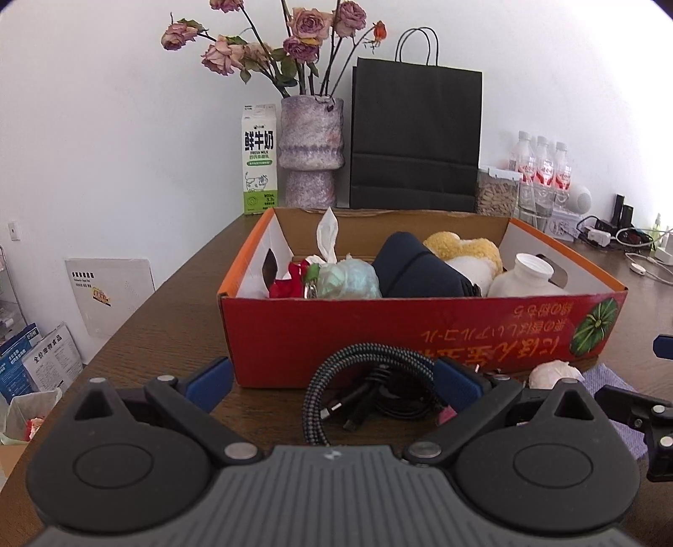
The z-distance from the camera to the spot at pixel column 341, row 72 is 56 cm.
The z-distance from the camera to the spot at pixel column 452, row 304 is 17 cm.
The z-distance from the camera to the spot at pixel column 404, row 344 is 18 cm.
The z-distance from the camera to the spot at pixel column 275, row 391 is 20 cm.
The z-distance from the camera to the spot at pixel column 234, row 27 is 53 cm.
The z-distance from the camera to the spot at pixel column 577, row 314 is 18 cm.
